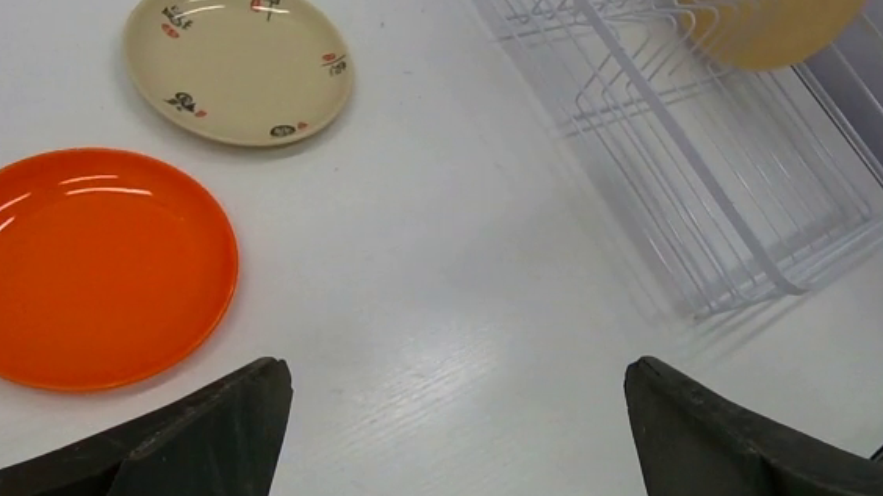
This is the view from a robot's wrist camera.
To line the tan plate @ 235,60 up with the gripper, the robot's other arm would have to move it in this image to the right.
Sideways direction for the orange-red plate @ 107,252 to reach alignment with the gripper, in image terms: right.
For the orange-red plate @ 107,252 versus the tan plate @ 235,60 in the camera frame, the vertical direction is down.
